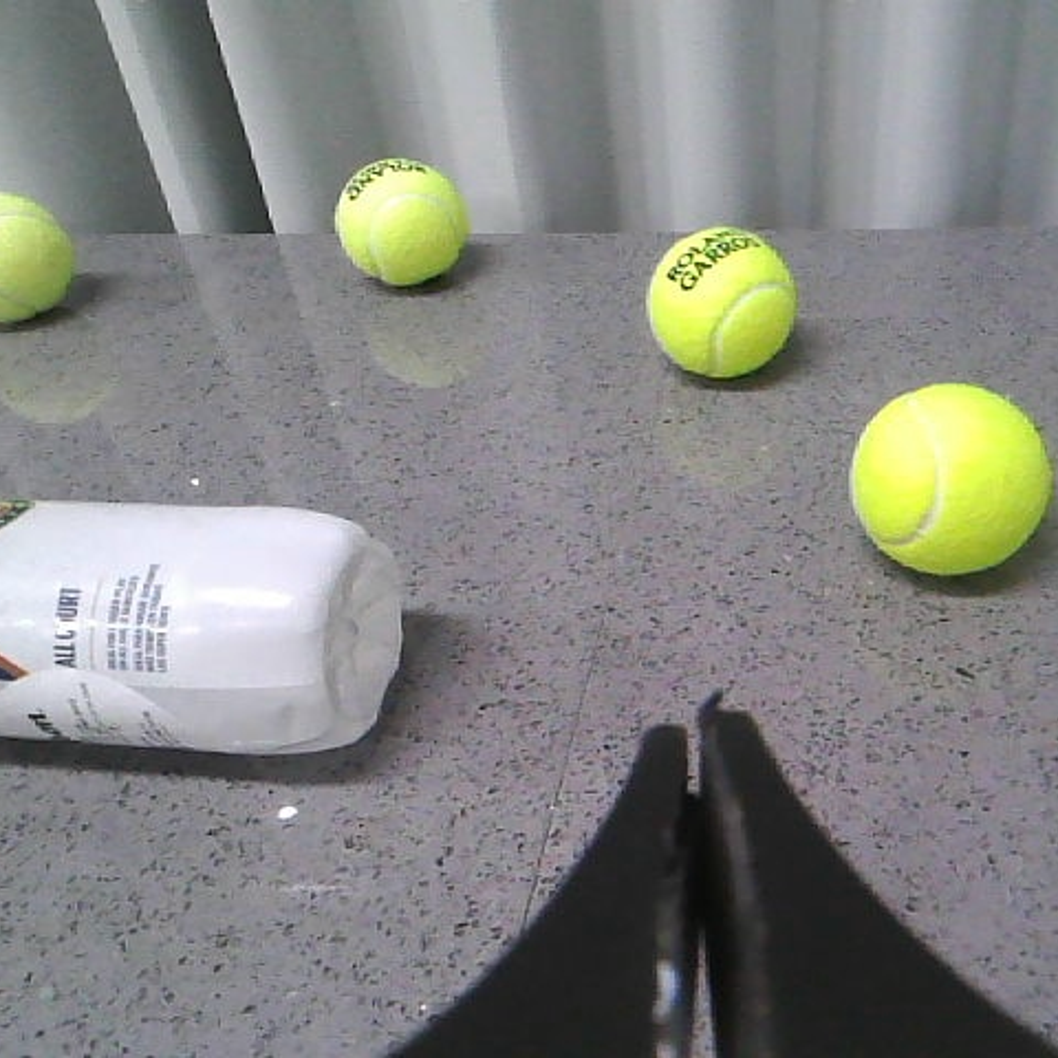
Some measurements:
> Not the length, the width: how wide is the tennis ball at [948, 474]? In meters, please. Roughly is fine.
My estimate is 0.07 meters.
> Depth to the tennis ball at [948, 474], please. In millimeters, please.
The depth is 350 millimeters.
